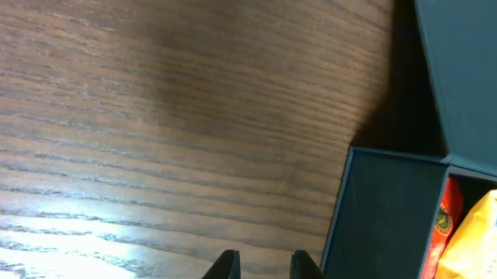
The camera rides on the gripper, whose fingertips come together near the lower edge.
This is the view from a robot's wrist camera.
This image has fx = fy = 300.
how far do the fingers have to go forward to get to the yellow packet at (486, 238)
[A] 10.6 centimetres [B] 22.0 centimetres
[A]

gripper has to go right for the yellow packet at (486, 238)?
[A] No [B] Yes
[B]

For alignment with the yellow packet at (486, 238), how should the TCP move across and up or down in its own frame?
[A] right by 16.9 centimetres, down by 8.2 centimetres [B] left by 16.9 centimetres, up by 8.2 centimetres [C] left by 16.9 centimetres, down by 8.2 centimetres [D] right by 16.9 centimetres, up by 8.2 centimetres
[A]

